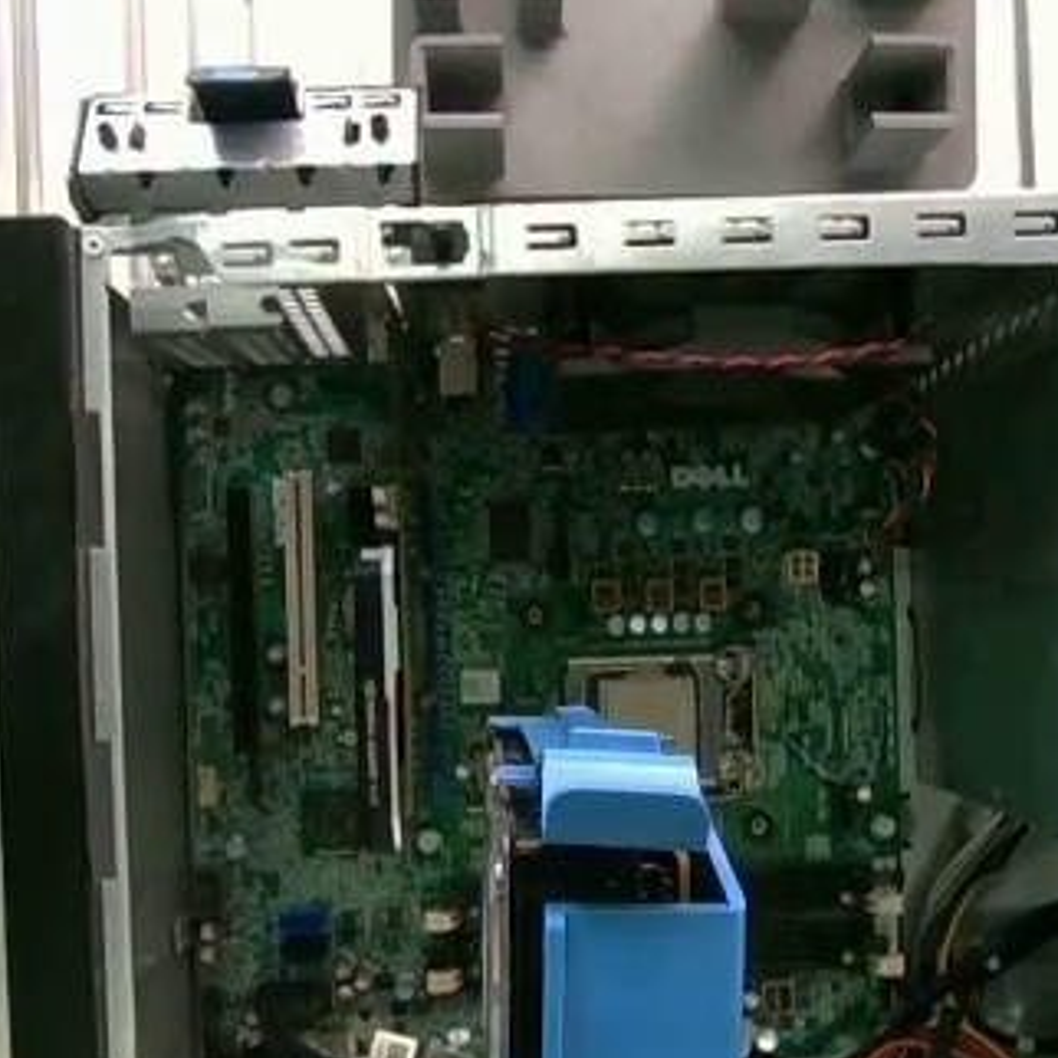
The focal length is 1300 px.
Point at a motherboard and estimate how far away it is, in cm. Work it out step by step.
Position in the image: (455, 530)
Endpoints: (192, 718), (898, 689)
Apparent size = √((898 - 192)² + (718 - 689)²) = 707 px
True size ≈ 24.2 cm
Distance = focal length × true size / apparent size = 1300 × 24.2 / 707 = 44.5 cm
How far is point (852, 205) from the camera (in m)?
0.292
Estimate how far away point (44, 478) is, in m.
0.289
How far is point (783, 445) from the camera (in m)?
0.447
